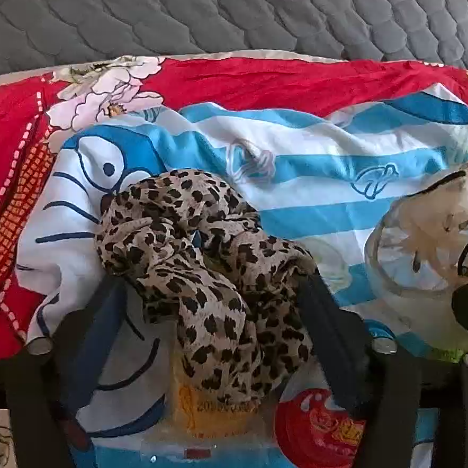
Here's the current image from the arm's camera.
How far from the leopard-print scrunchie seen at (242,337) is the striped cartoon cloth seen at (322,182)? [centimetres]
12.3 centimetres.

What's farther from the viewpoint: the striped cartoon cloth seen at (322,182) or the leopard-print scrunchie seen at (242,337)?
The striped cartoon cloth.

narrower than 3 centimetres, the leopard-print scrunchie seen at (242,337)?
No.

